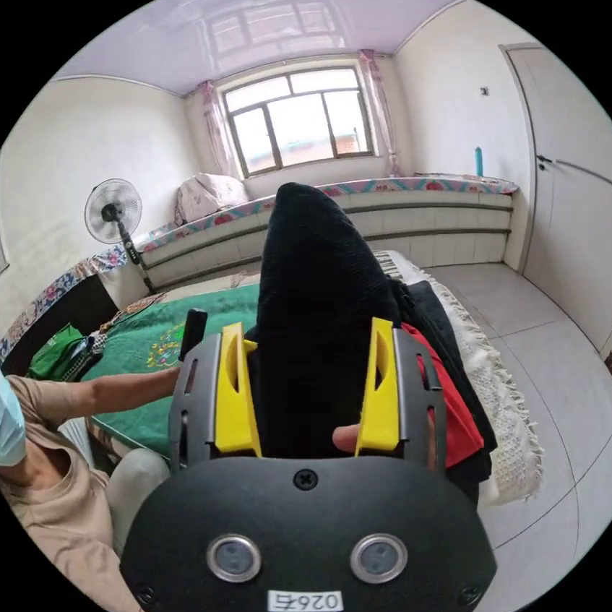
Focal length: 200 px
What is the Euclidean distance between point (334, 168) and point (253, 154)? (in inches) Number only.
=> 66.9
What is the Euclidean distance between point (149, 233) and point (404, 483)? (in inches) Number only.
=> 129.6
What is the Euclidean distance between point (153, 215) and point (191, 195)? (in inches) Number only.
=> 27.4
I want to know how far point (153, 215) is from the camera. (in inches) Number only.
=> 92.1
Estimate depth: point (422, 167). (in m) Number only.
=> 3.036
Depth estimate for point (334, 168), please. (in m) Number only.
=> 3.537
